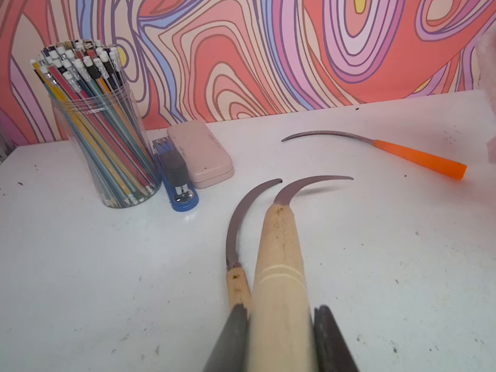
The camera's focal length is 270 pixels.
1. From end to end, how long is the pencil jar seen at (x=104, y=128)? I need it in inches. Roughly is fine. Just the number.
6
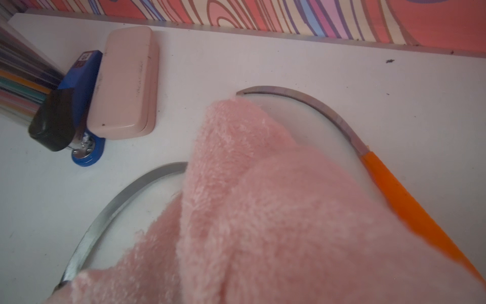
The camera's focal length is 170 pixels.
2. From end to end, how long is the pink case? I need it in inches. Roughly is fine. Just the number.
6
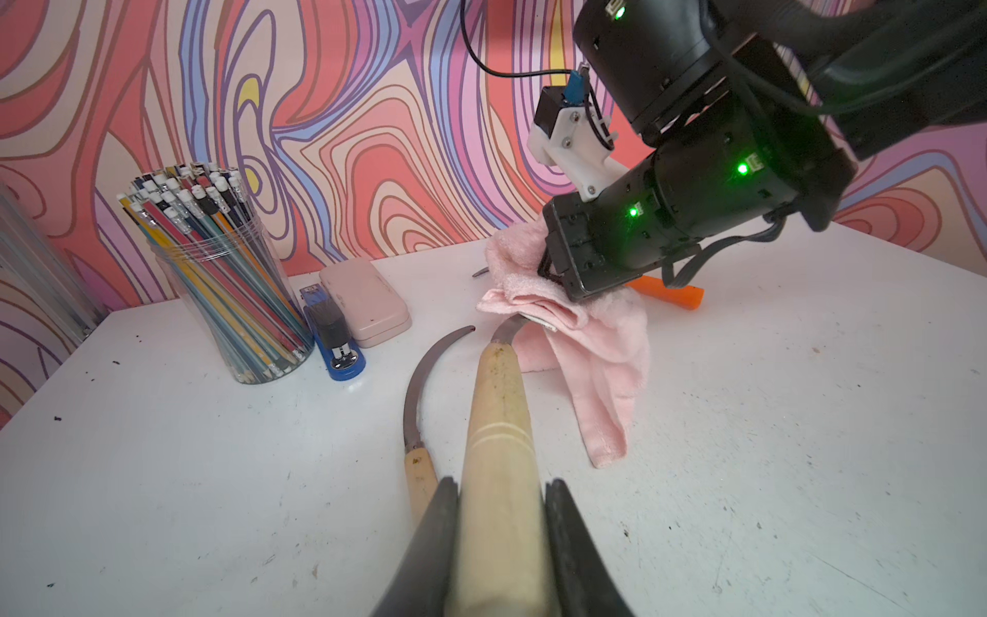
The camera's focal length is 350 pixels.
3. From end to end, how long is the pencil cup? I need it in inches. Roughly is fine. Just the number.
6
